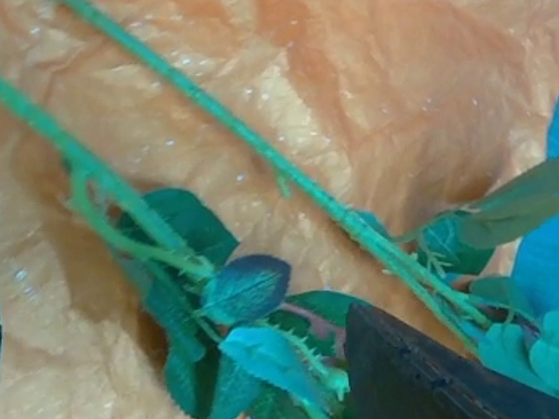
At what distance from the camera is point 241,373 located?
21.6 cm

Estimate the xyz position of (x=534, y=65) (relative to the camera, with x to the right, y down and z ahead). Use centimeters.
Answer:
(11.5, -6.6, 33.9)

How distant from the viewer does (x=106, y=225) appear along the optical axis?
0.181 meters

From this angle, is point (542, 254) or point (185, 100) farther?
point (542, 254)

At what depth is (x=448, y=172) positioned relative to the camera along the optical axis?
1.014ft

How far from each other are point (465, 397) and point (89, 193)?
11.6 centimetres

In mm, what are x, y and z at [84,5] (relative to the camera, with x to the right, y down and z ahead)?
(-53, -55, 183)

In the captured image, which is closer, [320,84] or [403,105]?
[320,84]

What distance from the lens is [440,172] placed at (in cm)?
30.6

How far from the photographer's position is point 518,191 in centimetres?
30.6

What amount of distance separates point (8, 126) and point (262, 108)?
0.295 feet

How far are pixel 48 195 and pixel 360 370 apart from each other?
97 mm

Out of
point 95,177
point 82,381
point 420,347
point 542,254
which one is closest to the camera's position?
point 420,347

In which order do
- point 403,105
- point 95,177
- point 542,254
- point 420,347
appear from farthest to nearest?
point 542,254 > point 403,105 > point 95,177 > point 420,347

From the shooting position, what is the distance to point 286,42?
0.787 ft

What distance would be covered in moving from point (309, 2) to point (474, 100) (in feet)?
0.343

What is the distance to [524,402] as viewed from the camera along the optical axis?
95 mm

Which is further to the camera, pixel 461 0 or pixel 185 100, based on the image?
pixel 461 0

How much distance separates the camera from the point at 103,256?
197 millimetres

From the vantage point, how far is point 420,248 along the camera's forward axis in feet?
0.958

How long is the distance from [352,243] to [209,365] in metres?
0.087

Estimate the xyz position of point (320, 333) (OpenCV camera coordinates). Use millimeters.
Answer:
(11, 37, 210)

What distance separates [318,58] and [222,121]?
49 mm
